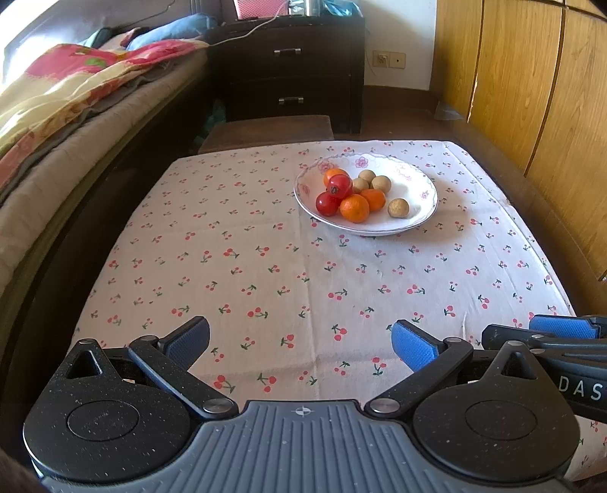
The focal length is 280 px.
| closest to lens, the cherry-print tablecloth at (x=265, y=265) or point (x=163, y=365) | point (x=163, y=365) |
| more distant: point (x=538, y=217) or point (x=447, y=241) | point (x=538, y=217) |
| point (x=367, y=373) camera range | 22.3 cm |
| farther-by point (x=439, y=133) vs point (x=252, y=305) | 85.7 cm |
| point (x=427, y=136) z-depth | 110.2 cm |
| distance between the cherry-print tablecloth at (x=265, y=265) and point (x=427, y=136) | 113.1 cm |
